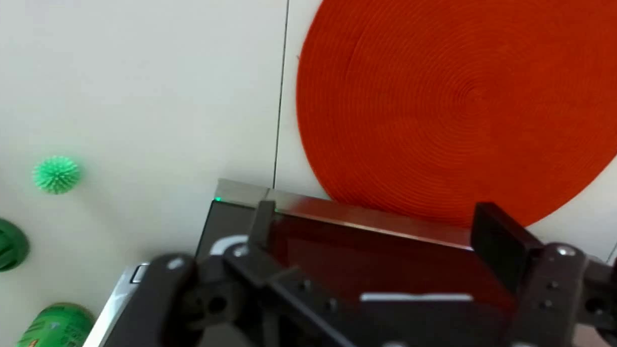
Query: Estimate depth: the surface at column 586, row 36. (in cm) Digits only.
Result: 35.6
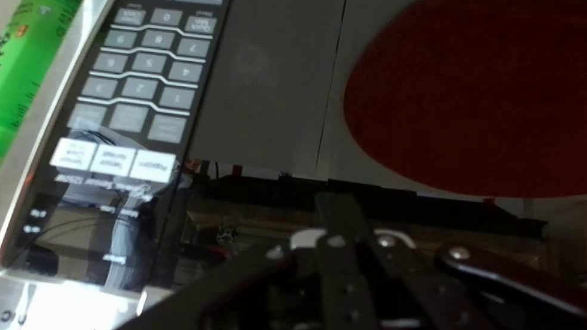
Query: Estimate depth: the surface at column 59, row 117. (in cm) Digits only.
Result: 21.3
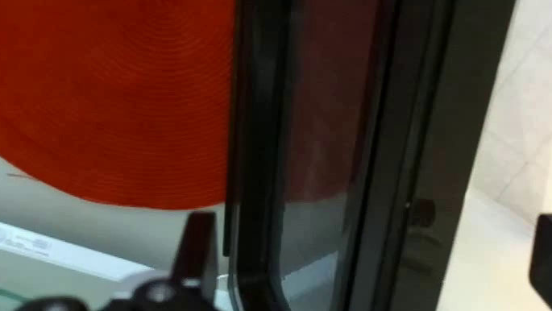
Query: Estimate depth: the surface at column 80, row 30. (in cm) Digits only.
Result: 44.2
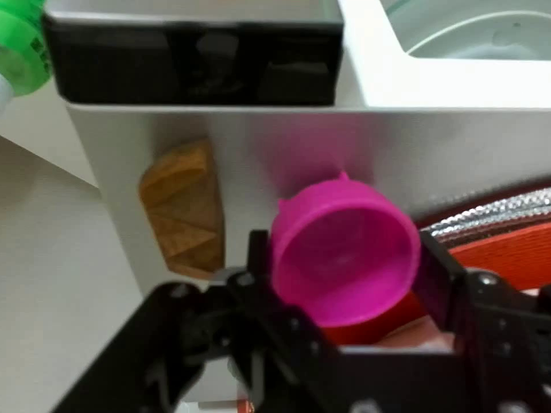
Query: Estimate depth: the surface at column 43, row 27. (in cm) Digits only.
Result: 11.9
